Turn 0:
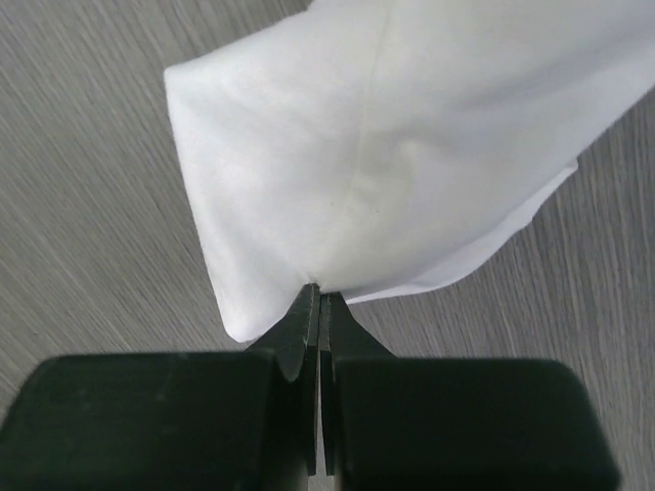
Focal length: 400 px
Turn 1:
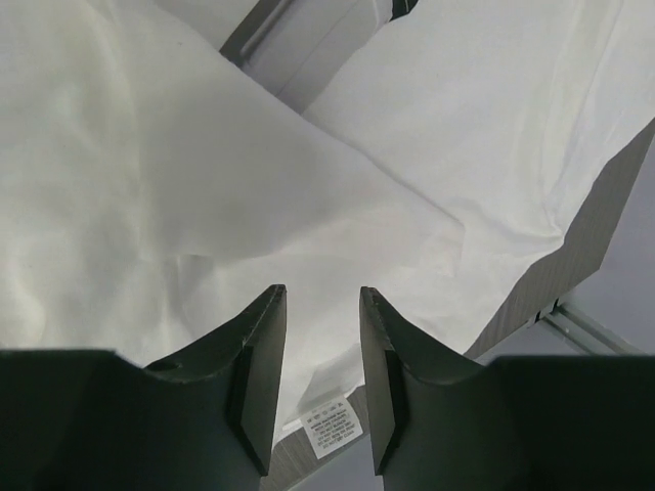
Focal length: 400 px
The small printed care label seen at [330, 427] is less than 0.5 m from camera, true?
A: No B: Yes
B: Yes
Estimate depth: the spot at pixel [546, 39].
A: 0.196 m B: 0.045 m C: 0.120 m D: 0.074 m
A: 0.196 m
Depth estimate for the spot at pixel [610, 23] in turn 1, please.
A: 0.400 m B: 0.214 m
B: 0.214 m
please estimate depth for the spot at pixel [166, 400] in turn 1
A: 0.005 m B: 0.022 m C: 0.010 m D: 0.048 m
D: 0.048 m
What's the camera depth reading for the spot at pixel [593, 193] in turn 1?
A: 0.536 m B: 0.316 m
B: 0.316 m
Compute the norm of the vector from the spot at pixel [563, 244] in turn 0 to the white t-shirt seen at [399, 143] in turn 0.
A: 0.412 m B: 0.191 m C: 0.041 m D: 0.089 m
D: 0.089 m
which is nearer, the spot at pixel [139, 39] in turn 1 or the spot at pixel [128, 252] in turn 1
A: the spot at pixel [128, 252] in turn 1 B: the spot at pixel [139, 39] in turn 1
B: the spot at pixel [139, 39] in turn 1
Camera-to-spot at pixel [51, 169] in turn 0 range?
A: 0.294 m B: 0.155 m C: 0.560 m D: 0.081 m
B: 0.155 m
